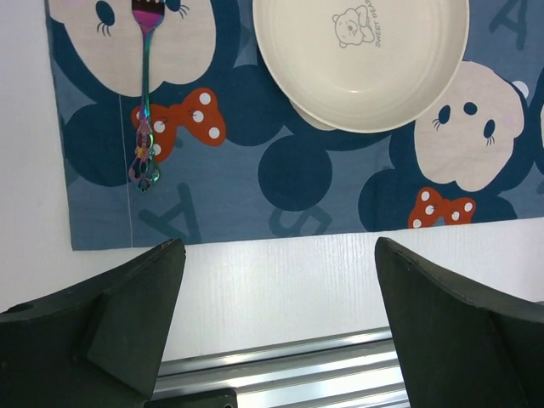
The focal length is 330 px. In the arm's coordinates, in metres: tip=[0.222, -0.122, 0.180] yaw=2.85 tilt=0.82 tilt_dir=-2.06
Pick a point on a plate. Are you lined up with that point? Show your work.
Plate: at (363, 65)
Spot straight below the gripper: (243, 212)
Offset right in the picture: about 0.114 m
Offset up in the picture: about 0.138 m
Picture right, in the arm's axes = (cos(yaw), sin(yaw)) = (cos(2.85), sin(2.85)) = (-0.958, 0.287)
Picture up, in the arm's axes = (-sin(yaw), cos(yaw)) = (-0.287, -0.958)
Move = offset right * picture right + offset up * picture up = 0.114 * (-0.958, 0.287) + 0.138 * (-0.287, -0.958) = (-0.149, -0.099) m
Goal = tip + move = (0.222, -0.122) + (-0.149, -0.099) = (0.073, -0.221) m
Length of the move = sqrt((-0.149)^2 + (-0.099)^2) = 0.179 m
Lined up (within 0.02 m)? 0.179 >= 0.02, so no
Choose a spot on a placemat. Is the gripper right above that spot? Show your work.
Placemat: at (263, 174)
Spot straight below the gripper: (243, 212)
Offset right in the picture: about 0.020 m
Offset up in the picture: about 0.035 m
Picture right, in the arm's axes = (cos(yaw), sin(yaw)) = (cos(2.85), sin(2.85)) = (-0.958, 0.287)
Picture up, in the arm's axes = (-sin(yaw), cos(yaw)) = (-0.287, -0.958)
Move = offset right * picture right + offset up * picture up = 0.020 * (-0.958, 0.287) + 0.035 * (-0.287, -0.958) = (-0.029, -0.028) m
Goal = tip + move = (0.222, -0.122) + (-0.029, -0.028) = (0.193, -0.150) m
Length of the move = sqrt((-0.029)^2 + (-0.028)^2) = 0.040 m
Lined up (within 0.02 m)? 0.040 >= 0.02, so no
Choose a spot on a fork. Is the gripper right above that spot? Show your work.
Fork: at (148, 12)
Spot straight below the gripper: (243, 212)
Offset right in the picture: about -0.079 m
Offset up in the picture: about 0.170 m
Picture right, in the arm's axes = (cos(yaw), sin(yaw)) = (cos(2.85), sin(2.85)) = (-0.958, 0.287)
Picture up, in the arm's axes = (-sin(yaw), cos(yaw)) = (-0.287, -0.958)
Move = offset right * picture right + offset up * picture up = -0.079 * (-0.958, 0.287) + 0.170 * (-0.287, -0.958) = (0.027, -0.186) m
Goal = tip + move = (0.222, -0.122) + (0.027, -0.186) = (0.249, -0.308) m
Length of the move = sqrt(0.027^2 + (-0.186)^2) = 0.188 m
Lined up (within 0.02 m)? 0.188 >= 0.02, so no
